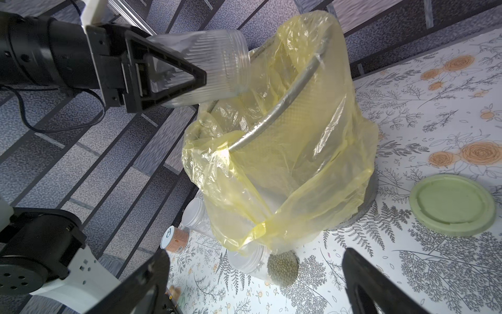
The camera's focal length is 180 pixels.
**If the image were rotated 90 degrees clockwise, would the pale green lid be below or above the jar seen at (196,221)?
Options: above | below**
below

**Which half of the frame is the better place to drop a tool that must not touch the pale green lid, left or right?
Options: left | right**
left

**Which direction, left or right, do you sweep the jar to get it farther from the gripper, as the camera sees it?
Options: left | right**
left

